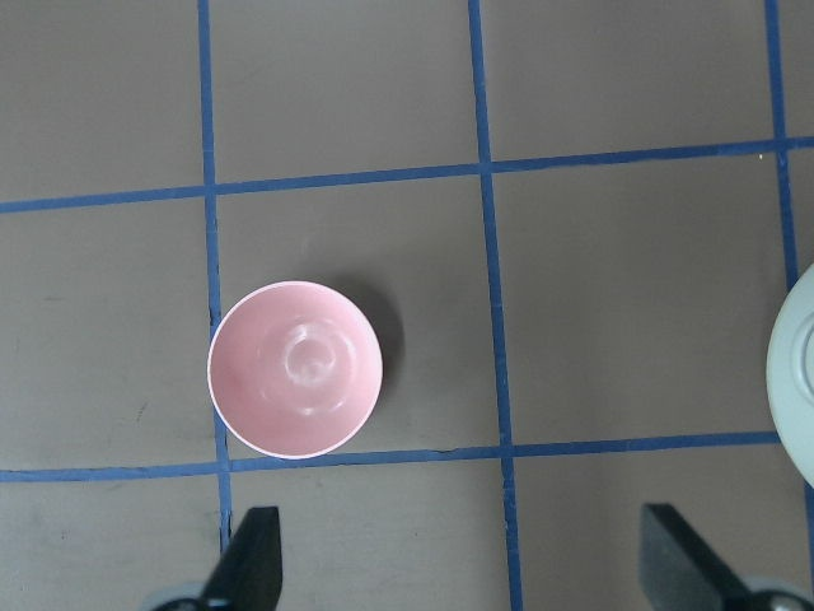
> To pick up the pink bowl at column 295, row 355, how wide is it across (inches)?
5.3in
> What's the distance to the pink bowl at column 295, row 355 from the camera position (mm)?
496mm
